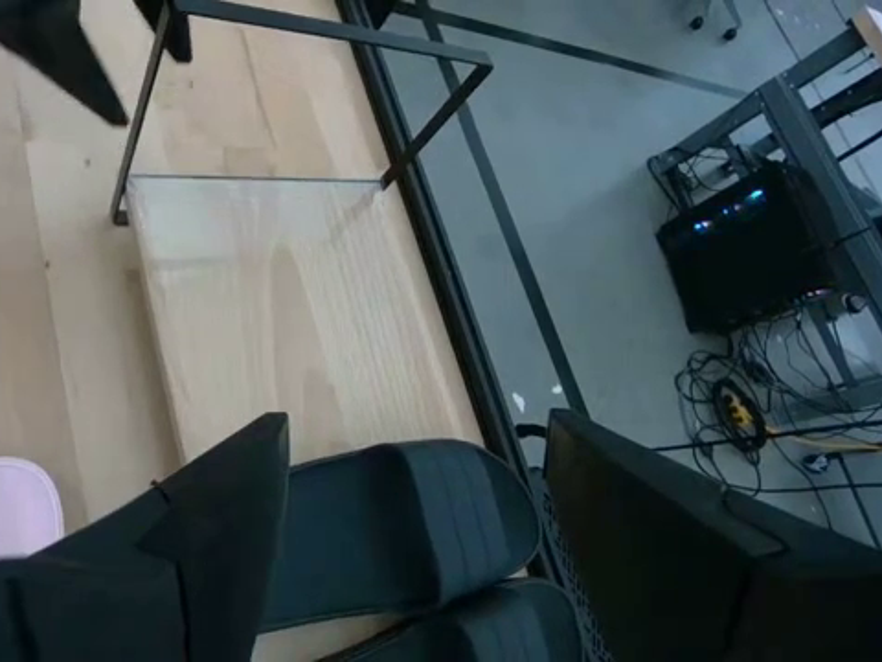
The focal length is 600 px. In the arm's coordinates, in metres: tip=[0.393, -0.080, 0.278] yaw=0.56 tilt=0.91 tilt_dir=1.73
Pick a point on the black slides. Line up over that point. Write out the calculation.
Black slides: pixel (410, 515)
Going straight down, the gripper lands at: (149, 561)
Offset right in the picture ≈ 0.120 m
Offset up in the picture ≈ 0.023 m
Picture right, in the arm's axes = (cos(yaw), sin(yaw)) = (cos(0.56), sin(0.56)) = (0.847, 0.531)
Picture up, in the arm's axes = (-sin(yaw), cos(yaw)) = (-0.531, 0.847)
Move = offset right * picture right + offset up * picture up = 0.120 * (0.847, 0.531) + 0.023 * (-0.531, 0.847) = (0.089, 0.083) m
Target = tip + move = (0.393, -0.080) + (0.089, 0.083) = (0.482, 0.003) m
Length of the move = sqrt(0.089^2 + 0.083^2) = 0.122 m
Lined up already (within 0.02 m)? 0.122 >= 0.02, so no
